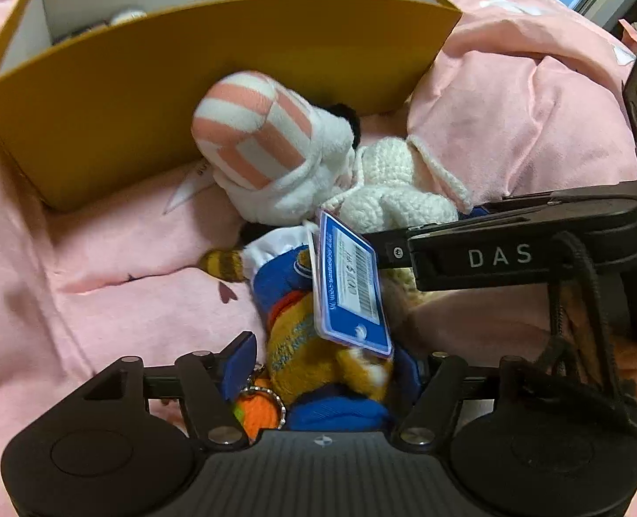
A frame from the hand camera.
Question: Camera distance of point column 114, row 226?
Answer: 16.3 cm.

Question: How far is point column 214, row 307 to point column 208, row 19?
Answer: 14.1 cm.

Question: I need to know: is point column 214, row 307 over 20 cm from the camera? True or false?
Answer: False.

